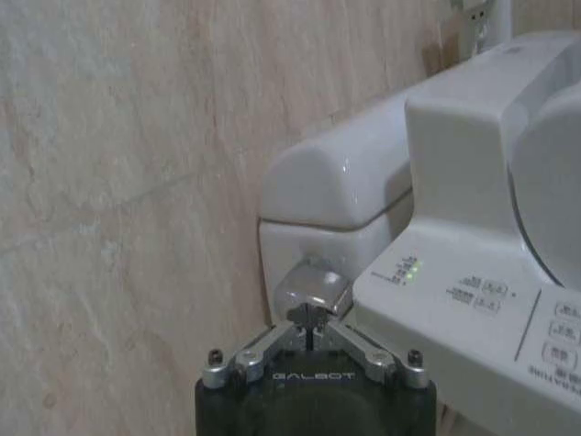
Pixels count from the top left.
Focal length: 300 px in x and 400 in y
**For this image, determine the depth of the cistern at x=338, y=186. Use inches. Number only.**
10.1

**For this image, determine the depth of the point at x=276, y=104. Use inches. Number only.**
16.0

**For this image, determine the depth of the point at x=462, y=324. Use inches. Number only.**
6.0

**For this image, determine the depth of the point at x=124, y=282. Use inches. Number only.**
11.0

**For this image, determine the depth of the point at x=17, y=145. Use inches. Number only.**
9.3

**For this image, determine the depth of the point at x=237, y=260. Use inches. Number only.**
14.2

